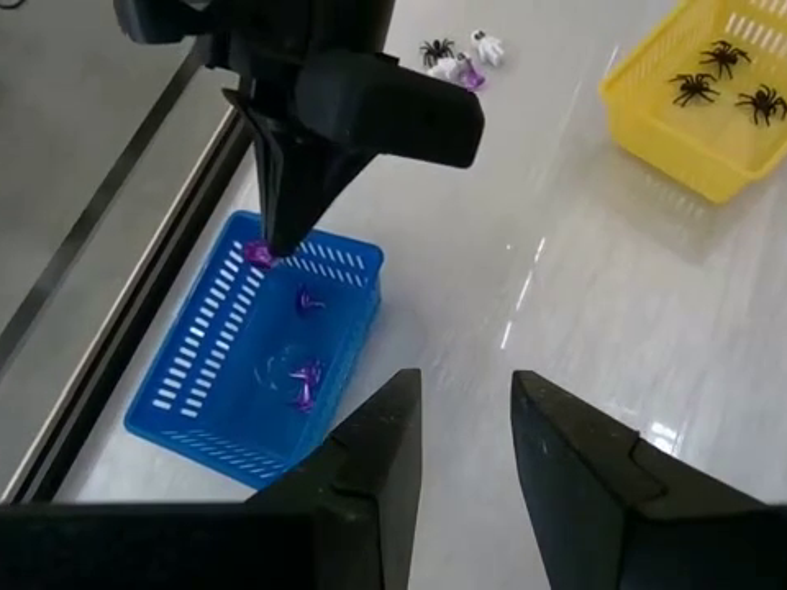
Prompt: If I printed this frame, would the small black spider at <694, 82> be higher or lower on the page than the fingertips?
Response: higher

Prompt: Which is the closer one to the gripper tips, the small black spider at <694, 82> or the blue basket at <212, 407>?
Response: the blue basket

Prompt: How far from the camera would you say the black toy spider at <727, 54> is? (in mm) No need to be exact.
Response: roughly 385 millimeters

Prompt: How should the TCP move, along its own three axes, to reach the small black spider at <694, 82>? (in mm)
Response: right 189 millimeters; up 73 millimeters; forward 319 millimeters

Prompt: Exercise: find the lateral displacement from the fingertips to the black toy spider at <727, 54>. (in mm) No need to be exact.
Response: right 214 millimeters

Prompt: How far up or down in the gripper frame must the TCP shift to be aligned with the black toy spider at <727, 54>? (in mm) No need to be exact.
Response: up 93 millimeters

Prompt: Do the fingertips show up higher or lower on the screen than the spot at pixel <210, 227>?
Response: lower

